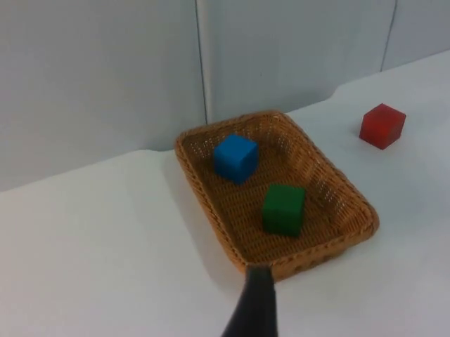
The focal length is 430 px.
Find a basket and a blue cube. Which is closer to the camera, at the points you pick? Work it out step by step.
Basket: pixel (317, 253), depth ≈ 49.8 cm
Blue cube: pixel (234, 159), depth ≈ 63.1 cm
Comparison: 49.8 < 63.1
Closer to the camera: basket
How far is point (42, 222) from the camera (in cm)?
63.2
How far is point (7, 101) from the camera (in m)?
0.597
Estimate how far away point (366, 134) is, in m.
0.735
